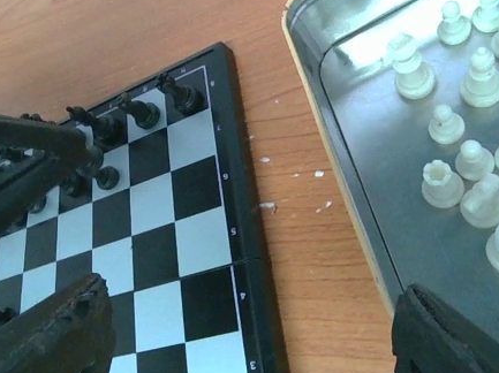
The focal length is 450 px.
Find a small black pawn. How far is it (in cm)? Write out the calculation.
Location: (148, 114)
Edges: (124, 93), (155, 124)
Size in pixels = sqrt((155 - 124)**2 + (124 - 93)**2) = 44 px
True size ~ 2.8 cm
Depth = focal length * true size / size in pixels = 450 * 2.8 / 44 = 28.6 cm
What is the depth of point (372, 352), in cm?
20.0
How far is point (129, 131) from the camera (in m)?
0.299
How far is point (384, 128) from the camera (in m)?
0.226
